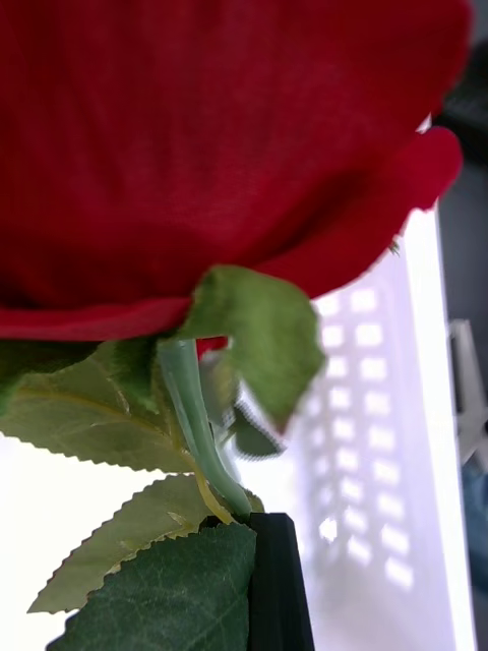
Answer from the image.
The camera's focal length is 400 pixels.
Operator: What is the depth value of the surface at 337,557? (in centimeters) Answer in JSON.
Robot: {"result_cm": 32.9}
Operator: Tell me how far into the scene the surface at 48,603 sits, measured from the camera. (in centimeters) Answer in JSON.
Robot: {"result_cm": 25.2}
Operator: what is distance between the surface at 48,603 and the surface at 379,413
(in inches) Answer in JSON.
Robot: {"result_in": 9.9}
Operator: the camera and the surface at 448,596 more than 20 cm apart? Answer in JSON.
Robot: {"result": true}
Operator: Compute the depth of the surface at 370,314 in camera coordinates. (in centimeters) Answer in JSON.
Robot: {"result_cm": 28.7}
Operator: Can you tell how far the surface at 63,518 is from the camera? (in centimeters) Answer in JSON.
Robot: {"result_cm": 25.9}
